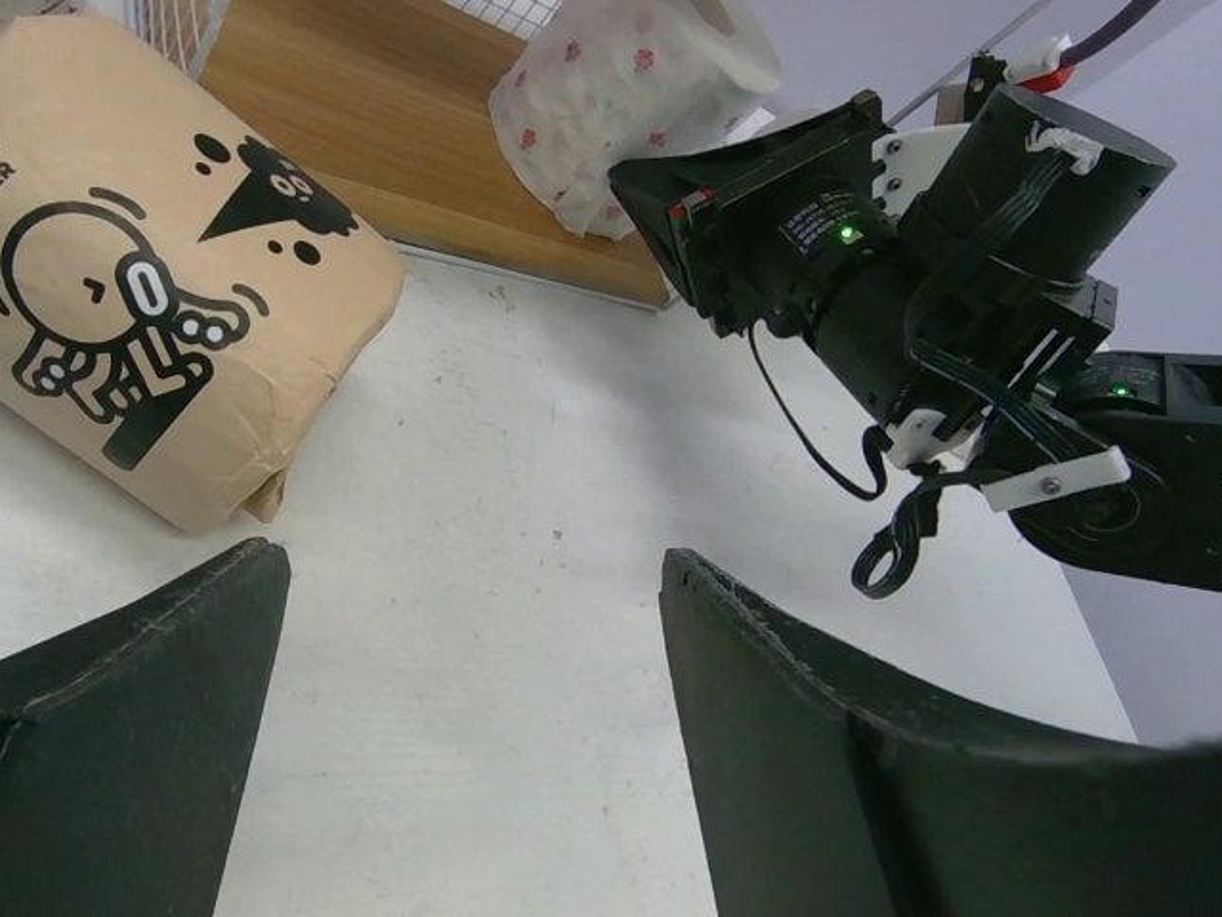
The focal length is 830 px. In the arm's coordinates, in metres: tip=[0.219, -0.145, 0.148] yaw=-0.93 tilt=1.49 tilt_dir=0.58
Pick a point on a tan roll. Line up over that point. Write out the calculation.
Tan roll: pixel (123, 287)
Where the gripper would land: (205, 736)
Gap right in the picture ≈ -0.065 m
Gap up in the picture ≈ 0.075 m
Picture right, in the arm's axes = (cos(yaw), sin(yaw)) = (cos(-0.93), sin(-0.93)) = (0.598, -0.802)
Picture up, in the arm's axes = (-sin(yaw), cos(yaw)) = (0.802, 0.598)
Move = gap right × picture right + gap up × picture up = -0.065 × (0.598, -0.802) + 0.075 × (0.802, 0.598) = (0.021, 0.097) m
Goal = tip + move = (0.219, -0.145) + (0.021, 0.097) = (0.240, -0.048) m
Length of the move = √(0.021² + 0.097²) = 0.099 m
Lined up already (within 0.02 m)? 0.099 ≥ 0.02, so no
